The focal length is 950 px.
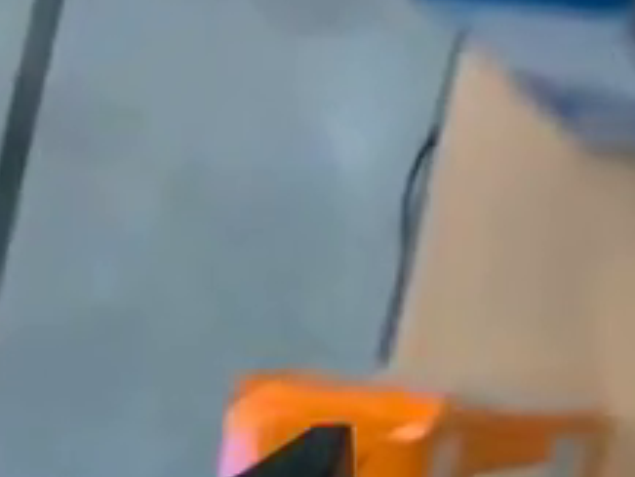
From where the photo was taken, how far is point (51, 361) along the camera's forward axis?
177.2cm

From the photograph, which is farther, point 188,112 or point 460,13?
point 188,112

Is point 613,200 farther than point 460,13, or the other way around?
point 613,200

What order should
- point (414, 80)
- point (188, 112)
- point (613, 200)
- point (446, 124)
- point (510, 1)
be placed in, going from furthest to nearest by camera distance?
point (188, 112) → point (414, 80) → point (446, 124) → point (613, 200) → point (510, 1)

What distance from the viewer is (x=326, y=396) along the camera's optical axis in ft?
0.510

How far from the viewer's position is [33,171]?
6.118 feet

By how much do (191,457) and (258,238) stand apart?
14.79 inches

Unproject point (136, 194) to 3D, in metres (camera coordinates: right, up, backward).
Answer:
(-0.304, 0.073, -1.731)

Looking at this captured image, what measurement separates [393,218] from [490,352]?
1.193 metres

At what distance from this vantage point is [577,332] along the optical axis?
0.850ft

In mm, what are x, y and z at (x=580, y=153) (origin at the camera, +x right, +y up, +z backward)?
(76, 25, -267)

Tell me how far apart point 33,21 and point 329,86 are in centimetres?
67.7

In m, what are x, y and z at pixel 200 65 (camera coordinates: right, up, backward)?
(-0.190, 0.292, -1.701)

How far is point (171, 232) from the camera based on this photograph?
167.7 centimetres

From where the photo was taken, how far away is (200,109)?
5.534 feet

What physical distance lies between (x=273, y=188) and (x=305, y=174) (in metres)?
0.063

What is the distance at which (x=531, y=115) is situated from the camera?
0.907ft

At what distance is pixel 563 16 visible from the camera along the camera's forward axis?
16.0 centimetres

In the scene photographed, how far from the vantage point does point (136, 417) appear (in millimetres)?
1658

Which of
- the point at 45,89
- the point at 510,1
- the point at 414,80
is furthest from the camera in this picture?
the point at 45,89

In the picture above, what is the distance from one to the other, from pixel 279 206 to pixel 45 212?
50.2 cm

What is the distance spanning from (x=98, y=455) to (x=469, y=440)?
1.612m

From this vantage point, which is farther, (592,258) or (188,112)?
(188,112)
